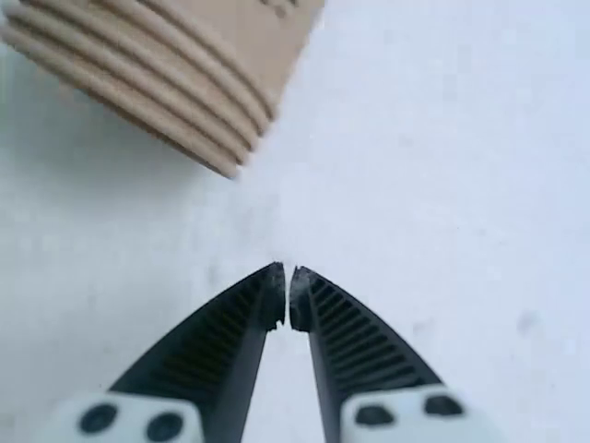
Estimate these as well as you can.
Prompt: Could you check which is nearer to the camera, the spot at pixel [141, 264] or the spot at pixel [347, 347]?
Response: the spot at pixel [347, 347]

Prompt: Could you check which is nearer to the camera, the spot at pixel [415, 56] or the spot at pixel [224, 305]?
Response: the spot at pixel [224, 305]

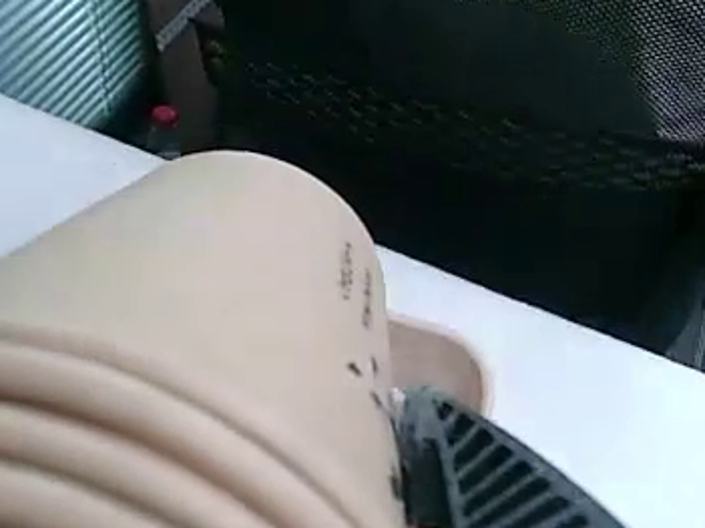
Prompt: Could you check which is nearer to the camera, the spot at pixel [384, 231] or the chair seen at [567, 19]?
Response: the chair seen at [567, 19]

